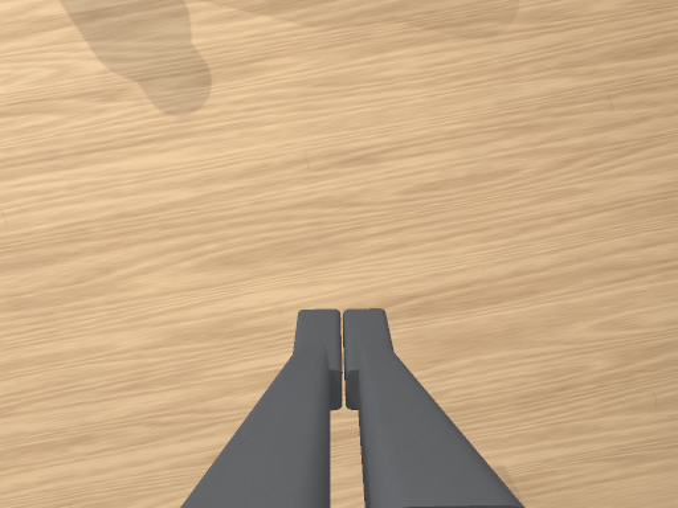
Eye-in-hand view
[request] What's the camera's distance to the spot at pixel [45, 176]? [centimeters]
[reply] The camera sees the spot at pixel [45, 176] at a depth of 21.0 centimeters.
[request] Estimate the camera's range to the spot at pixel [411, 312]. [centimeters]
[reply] The photo places the spot at pixel [411, 312] at a depth of 21.5 centimeters.
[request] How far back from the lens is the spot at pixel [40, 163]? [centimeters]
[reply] The camera is separated from the spot at pixel [40, 163] by 20.9 centimeters.
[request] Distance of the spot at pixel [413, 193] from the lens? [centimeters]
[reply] The distance from the camera to the spot at pixel [413, 193] comes out to 21.2 centimeters.
